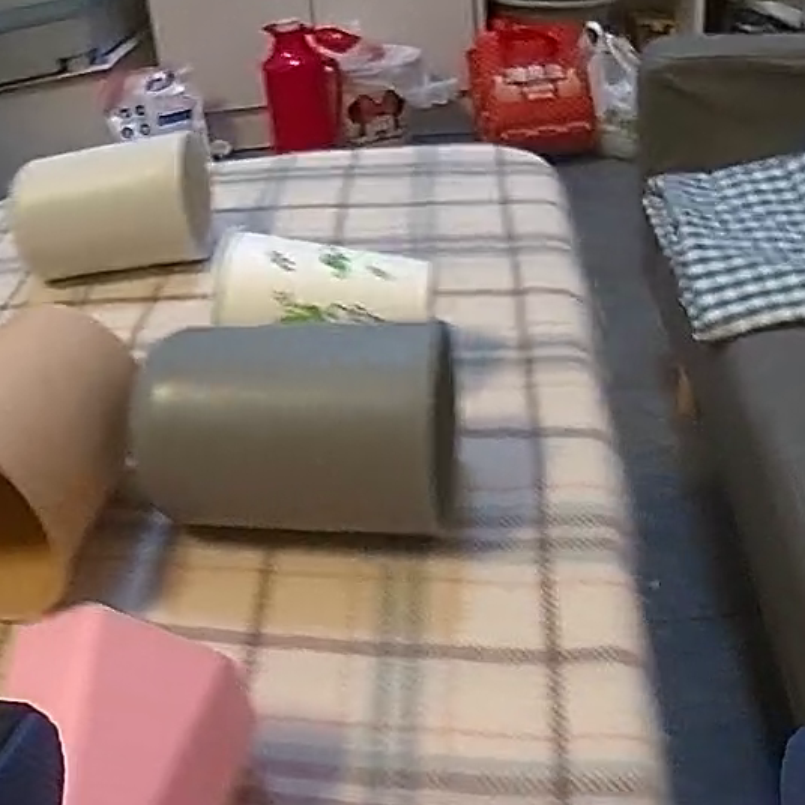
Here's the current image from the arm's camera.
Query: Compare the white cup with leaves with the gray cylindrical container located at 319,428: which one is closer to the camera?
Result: The gray cylindrical container.
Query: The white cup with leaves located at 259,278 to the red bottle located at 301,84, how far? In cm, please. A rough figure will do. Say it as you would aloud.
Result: One hundred thirty-eight centimetres.
